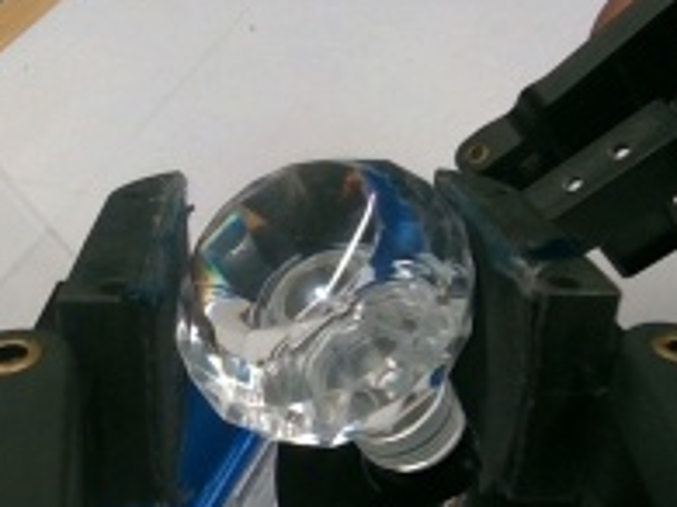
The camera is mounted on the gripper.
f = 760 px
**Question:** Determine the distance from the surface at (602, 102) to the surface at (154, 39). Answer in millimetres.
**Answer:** 353

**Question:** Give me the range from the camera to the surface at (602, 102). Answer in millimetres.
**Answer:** 160

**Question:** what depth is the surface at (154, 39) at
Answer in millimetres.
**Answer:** 455

